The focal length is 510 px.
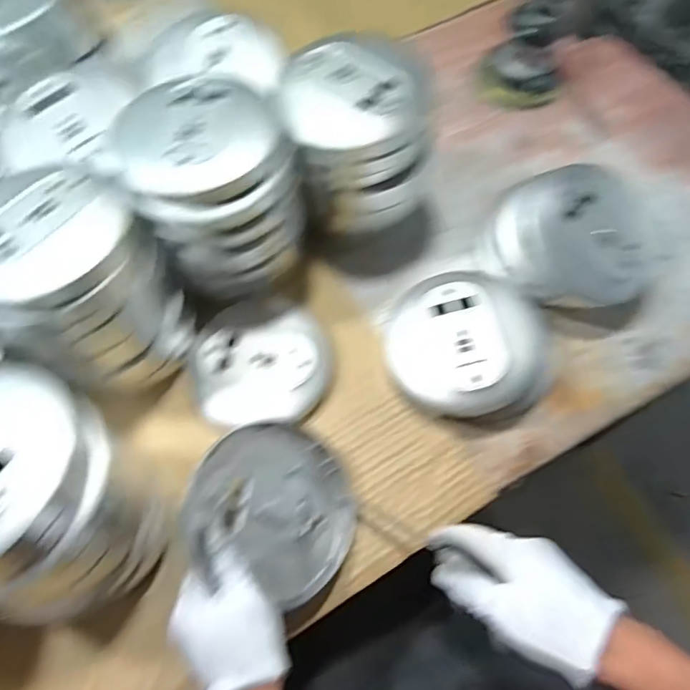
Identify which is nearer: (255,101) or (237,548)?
(237,548)

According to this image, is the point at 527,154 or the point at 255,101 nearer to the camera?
the point at 255,101

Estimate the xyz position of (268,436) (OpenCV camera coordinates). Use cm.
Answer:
(-6.2, 7.5, 41.4)

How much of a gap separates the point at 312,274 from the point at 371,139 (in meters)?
0.159

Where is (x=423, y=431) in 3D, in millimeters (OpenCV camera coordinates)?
(69, 76, 448)

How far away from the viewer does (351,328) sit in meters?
0.503

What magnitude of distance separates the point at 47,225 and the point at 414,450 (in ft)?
1.115

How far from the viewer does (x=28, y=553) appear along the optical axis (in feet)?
0.985

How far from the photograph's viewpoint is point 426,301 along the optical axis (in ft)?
1.541

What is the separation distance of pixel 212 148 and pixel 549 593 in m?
0.395

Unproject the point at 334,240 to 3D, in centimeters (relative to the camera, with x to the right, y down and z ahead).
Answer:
(-1.1, -11.1, 54.0)

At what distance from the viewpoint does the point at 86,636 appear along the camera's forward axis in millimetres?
394

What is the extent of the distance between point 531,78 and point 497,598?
0.597m

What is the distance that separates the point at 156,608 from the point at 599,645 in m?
0.321

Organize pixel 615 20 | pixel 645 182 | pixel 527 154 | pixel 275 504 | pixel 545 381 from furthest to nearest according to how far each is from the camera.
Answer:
pixel 615 20, pixel 527 154, pixel 645 182, pixel 545 381, pixel 275 504

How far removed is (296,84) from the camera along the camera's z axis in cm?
43.4

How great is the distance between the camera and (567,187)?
0.466m

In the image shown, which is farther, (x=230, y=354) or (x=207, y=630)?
(x=230, y=354)

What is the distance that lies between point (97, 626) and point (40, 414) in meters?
0.195

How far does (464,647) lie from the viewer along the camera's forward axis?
438 mm

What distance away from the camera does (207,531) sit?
365 millimetres

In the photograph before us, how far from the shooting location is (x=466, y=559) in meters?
0.363

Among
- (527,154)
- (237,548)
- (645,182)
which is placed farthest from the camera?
(527,154)
